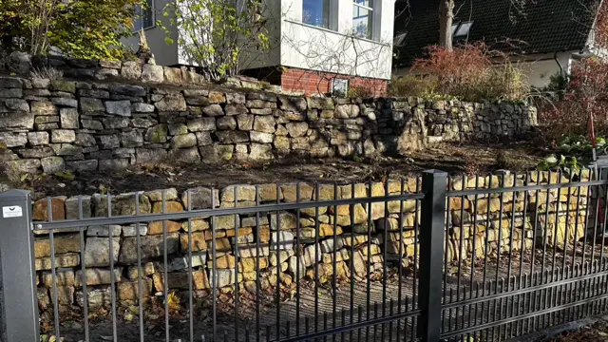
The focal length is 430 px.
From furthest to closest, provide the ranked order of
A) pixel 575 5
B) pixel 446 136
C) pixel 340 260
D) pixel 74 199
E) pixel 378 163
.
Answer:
pixel 575 5
pixel 446 136
pixel 378 163
pixel 340 260
pixel 74 199

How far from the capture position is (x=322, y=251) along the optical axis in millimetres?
4207

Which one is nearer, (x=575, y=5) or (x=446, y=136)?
(x=446, y=136)

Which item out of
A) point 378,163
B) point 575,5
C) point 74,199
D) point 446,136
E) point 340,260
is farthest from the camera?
point 575,5

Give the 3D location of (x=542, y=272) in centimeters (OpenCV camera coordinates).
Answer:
(190, 81, 341)

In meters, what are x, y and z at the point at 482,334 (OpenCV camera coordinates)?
(1.34, 1.24, 3.23)

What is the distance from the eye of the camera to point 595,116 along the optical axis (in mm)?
7859

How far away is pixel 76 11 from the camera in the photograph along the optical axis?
7113 millimetres

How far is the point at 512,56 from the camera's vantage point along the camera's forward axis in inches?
723

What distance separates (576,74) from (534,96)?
288cm

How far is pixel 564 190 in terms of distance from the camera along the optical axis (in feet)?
18.7

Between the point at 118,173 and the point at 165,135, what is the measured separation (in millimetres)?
793

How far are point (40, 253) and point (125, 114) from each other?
2.39 m

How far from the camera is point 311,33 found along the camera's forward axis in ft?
30.4

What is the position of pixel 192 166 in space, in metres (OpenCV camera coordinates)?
(-1.44, -0.06, 5.52)

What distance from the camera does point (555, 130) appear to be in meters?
8.58

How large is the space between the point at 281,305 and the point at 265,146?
9.36ft

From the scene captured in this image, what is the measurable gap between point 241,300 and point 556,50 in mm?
17527

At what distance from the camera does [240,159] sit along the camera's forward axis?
5949mm

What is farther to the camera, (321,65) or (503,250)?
(321,65)

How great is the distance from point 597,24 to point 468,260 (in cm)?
585

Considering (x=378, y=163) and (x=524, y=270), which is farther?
(x=378, y=163)

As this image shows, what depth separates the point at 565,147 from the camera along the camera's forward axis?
292 inches
